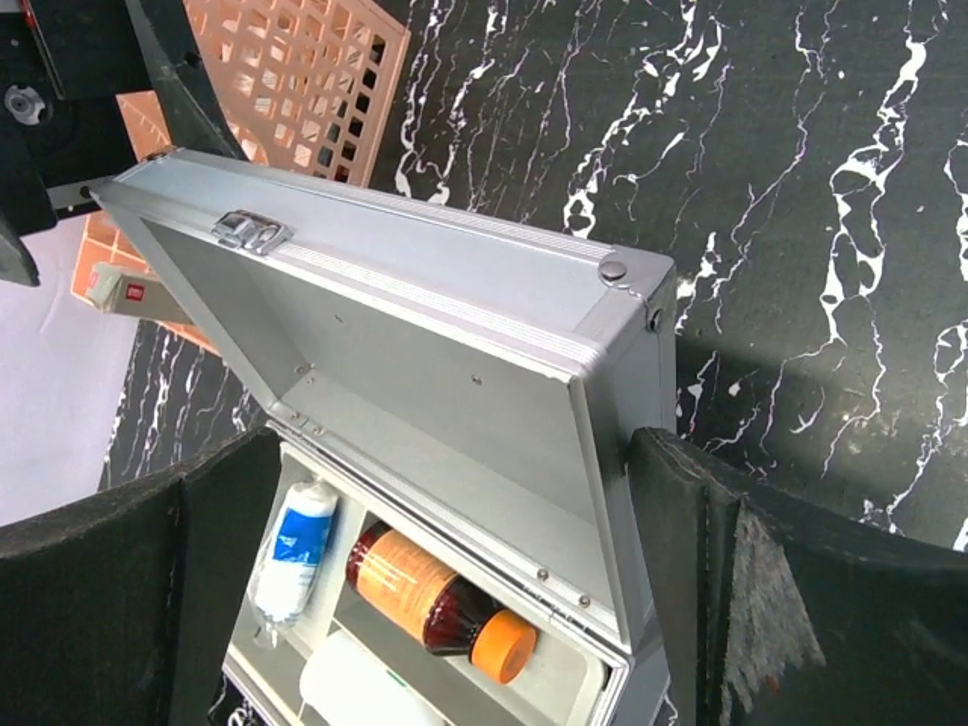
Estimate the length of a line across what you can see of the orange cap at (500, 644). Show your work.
Actual span ≈ 2.7 cm
Endpoints: (481, 631), (527, 662)
Span in pixels = √((527 - 481)² + (662 - 631)²) = 55 px
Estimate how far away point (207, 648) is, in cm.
10.8
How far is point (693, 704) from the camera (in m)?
0.106
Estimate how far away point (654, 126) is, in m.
0.371
